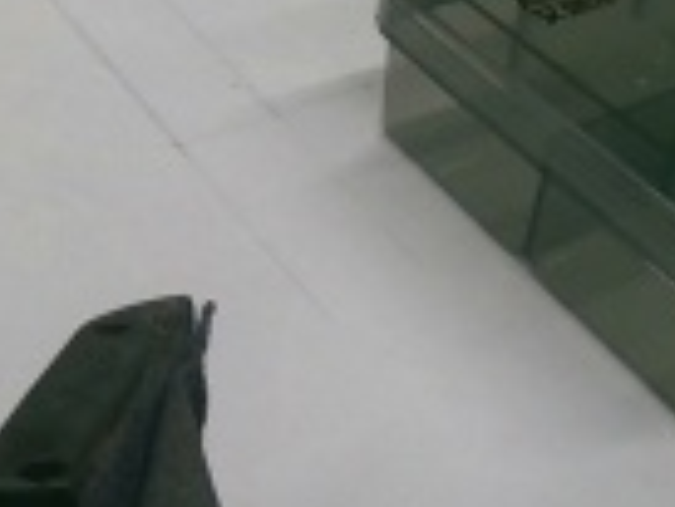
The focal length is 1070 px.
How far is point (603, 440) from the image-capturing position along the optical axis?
30.5 cm

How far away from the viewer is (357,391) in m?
0.310

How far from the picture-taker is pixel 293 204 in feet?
1.204

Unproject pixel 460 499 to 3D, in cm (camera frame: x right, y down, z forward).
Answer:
(3.4, 6.7, 28.6)

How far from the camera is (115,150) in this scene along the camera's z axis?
0.380 m

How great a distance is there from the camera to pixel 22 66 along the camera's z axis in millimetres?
408

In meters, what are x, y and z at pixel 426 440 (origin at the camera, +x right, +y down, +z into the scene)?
(0.025, 0.053, 0.299)

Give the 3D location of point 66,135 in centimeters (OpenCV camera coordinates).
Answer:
(-9.5, -4.1, 38.3)

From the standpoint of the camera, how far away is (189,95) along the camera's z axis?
40.6 centimetres

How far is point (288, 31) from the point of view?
444mm

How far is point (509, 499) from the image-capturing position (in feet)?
0.945

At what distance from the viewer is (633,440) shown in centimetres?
30.6
